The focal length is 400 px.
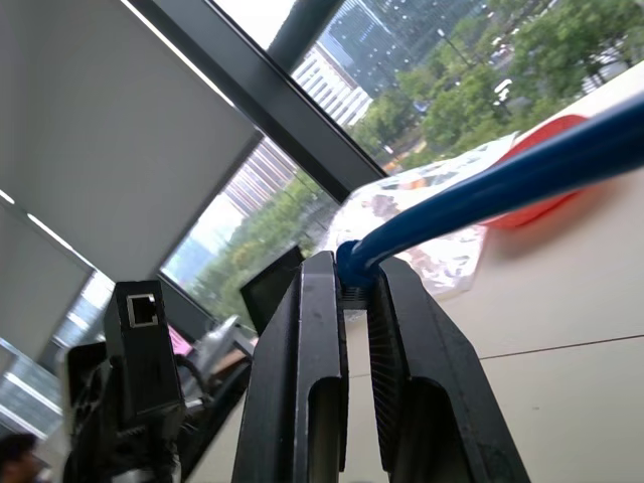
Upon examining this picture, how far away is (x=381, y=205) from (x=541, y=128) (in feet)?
0.733

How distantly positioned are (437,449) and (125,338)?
0.152m

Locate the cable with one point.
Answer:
(504,175)

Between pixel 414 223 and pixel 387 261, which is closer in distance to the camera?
pixel 414 223

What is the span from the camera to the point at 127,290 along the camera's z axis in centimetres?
19.2

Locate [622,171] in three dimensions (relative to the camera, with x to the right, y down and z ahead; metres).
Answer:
(0.034, -0.008, 0.043)

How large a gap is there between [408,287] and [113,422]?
0.535 ft

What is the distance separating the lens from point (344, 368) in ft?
0.204

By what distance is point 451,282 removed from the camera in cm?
42.0

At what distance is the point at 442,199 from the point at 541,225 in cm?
36.9

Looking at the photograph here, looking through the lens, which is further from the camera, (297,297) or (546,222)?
(546,222)

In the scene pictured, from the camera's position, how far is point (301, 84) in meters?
1.213

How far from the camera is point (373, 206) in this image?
0.575m

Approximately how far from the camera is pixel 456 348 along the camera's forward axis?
6.6cm

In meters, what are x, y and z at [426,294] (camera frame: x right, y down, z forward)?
(0.021, 0.010, 0.076)

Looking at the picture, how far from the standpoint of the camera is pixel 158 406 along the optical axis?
167 millimetres

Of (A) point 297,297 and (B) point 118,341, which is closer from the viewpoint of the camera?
(A) point 297,297

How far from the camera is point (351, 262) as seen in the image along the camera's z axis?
3.17 inches
